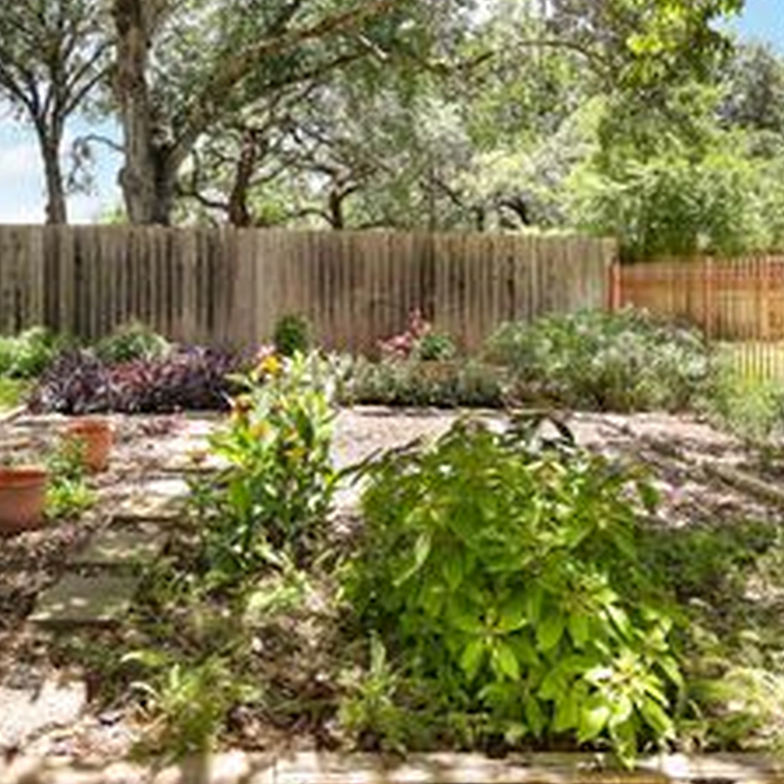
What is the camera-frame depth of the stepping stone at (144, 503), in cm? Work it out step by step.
Opposite edges: (116, 505), (183, 507)
True span across the line of sight ≈ 30.0 cm
Apparent span = √((183 − 116)² + (507 − 505)²) = 67 px
Focal length ≈ 840 px
Distance = focal length × true span ÷ apparent span = 840 × 30.0 ÷ 67 = 376.1 cm
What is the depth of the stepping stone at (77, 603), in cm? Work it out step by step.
Opposite edges: (36, 601), (132, 599)
True span across the line of sight ≈ 31.2 cm
Apparent span = √((132 − 36)² + (601 − 599)²) = 96 px
Distance = focal length × true span ÷ apparent span = 840 × 31.2 ÷ 96 = 273.0 cm
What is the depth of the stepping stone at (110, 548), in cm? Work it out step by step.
Opposite edges: (69, 553), (160, 551)
True span across the line of sight ≈ 34.9 cm
Apparent span = √((160 − 69)² + (553 − 551)²) = 91 px
Distance = focal length × true span ÷ apparent span = 840 × 34.9 ÷ 91 = 322.2 cm
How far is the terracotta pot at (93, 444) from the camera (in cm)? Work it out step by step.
Opposite edges: (91, 416), (91, 472)
True span across the line of sight ≈ 30.3 cm
Apparent span = 472 − 416 = 56 px
Distance = focal length × true span ÷ apparent span = 840 × 30.3 ÷ 56 = 454.5 cm
